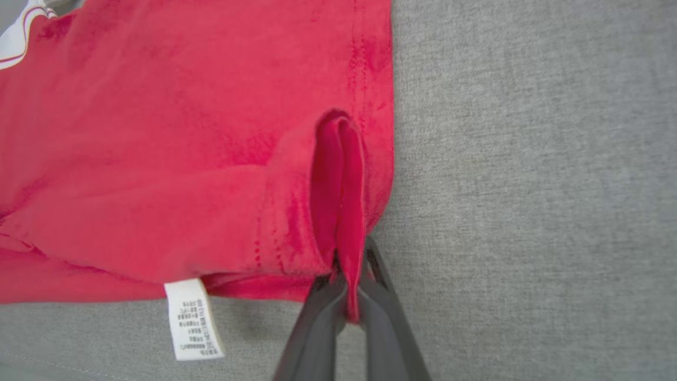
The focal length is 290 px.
Of point (x=414, y=147) and point (x=76, y=171), which sits deeper in the scene?
(1) point (x=414, y=147)
(2) point (x=76, y=171)
(2)
Which of point (x=321, y=104) or point (x=258, y=7) is the shorter distance from the camera?
(1) point (x=258, y=7)
(2) point (x=321, y=104)
(2)
i need the depth for point (x=365, y=52)
(1) 0.121 metres
(2) 0.077 metres
(1)
Tell me how far into the scene point (x=402, y=195) sits, measured from the camera.
(1) 0.173 metres
(2) 0.113 metres
(3) 0.073 metres
(4) 0.048 metres
(2)
